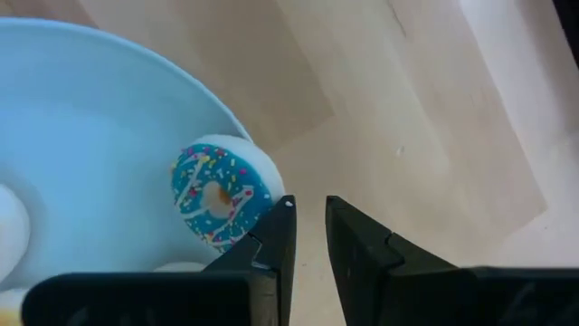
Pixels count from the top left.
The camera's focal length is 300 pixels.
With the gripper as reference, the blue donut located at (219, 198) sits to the left.
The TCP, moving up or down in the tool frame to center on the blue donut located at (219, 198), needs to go 4mm up.
